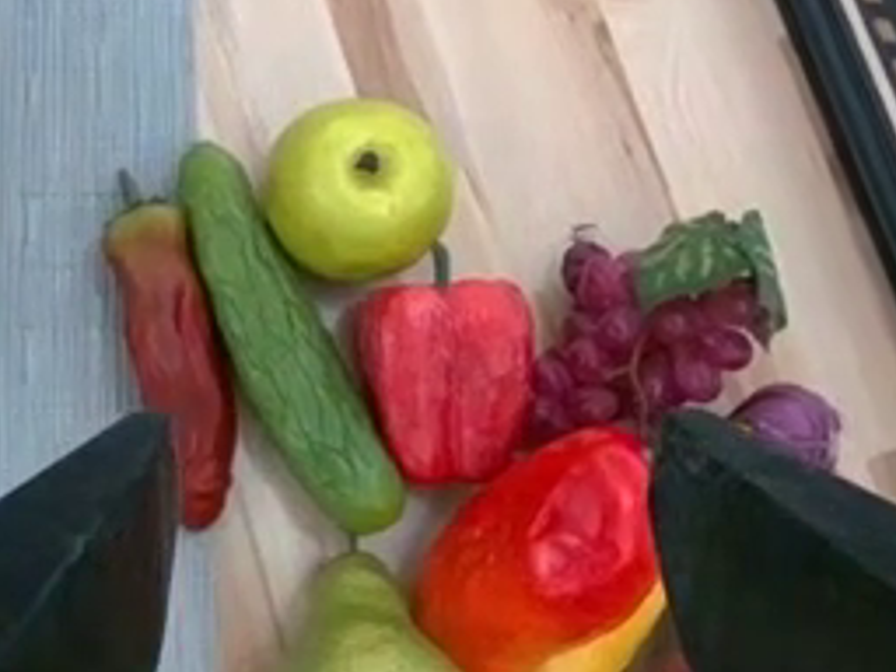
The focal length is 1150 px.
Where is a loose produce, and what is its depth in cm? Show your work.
Location: (383, 488)
Endpoints: (192, 147), (363, 534)
Apparent size = √((363 − 192)² + (534 − 147)²) = 423 px
Actual size ≈ 16.4 cm
Depth = focal length × actual size ÷ apparent size = 1150 × 16.4 ÷ 423 = 44.6 cm
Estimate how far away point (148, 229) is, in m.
0.432
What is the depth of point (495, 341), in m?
0.422
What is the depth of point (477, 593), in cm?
40.2
